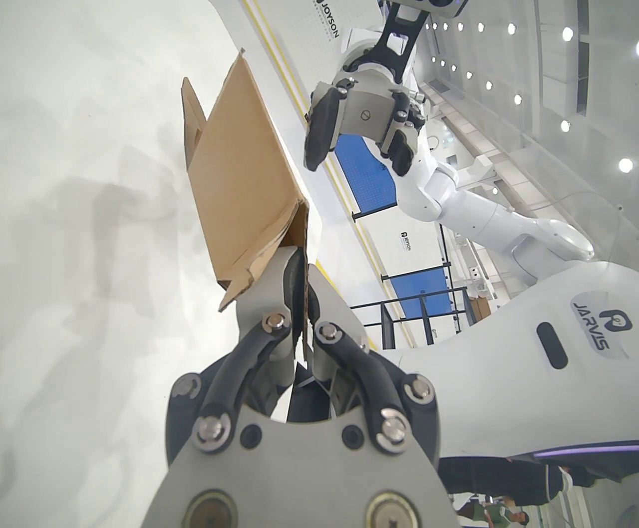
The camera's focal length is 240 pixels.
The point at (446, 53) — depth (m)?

5.11 m.

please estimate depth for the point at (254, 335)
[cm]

I'd say 8 cm.

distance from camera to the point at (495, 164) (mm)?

4722 mm, roughly.

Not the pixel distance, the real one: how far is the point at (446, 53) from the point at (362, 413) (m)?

Around 7.79 m.

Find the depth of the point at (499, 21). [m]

The point at (499, 21) sits about 3.64 m away.

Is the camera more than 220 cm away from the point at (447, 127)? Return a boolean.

True

